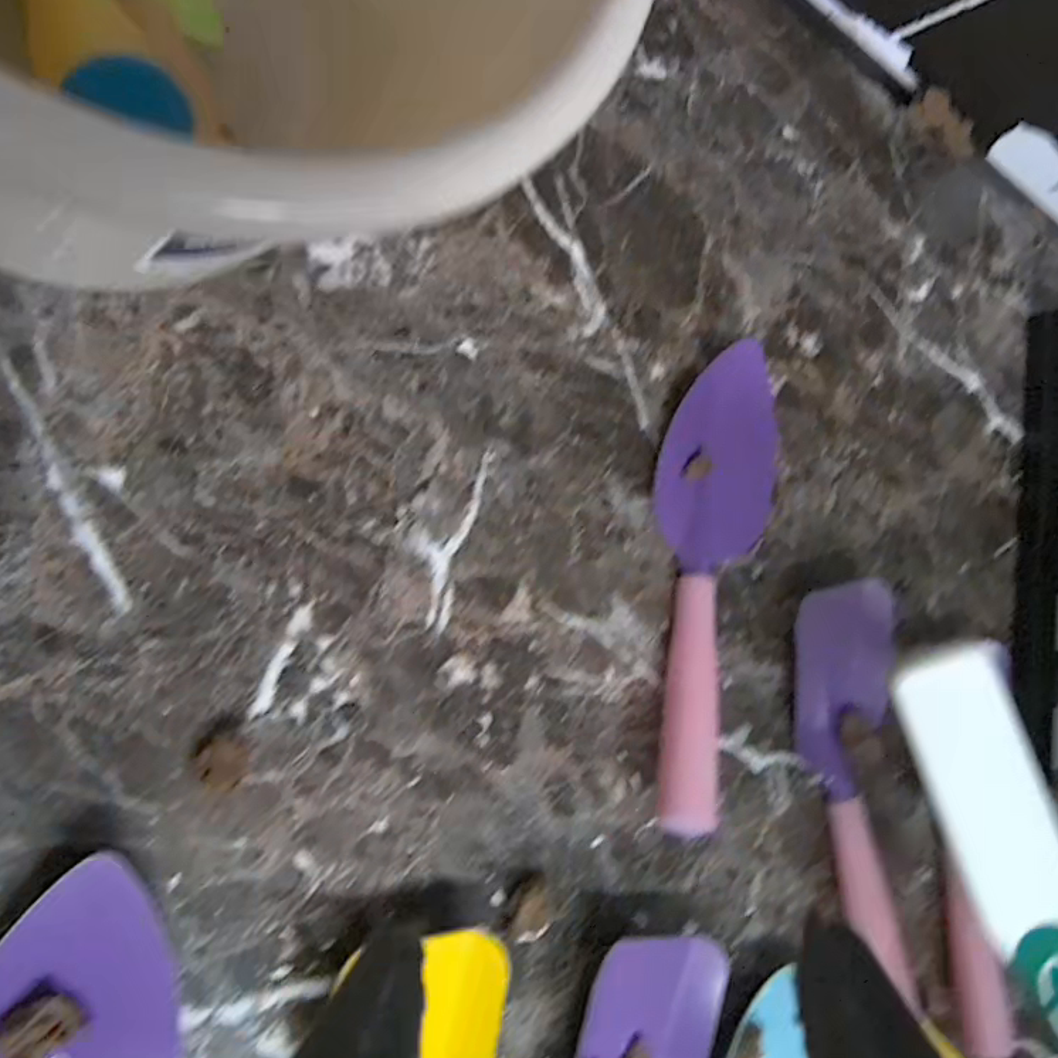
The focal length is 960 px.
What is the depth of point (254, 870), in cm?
32.6
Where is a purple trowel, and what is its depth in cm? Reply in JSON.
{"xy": [721, 448], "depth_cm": 46.1}
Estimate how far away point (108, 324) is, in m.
0.319
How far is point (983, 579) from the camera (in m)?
0.586
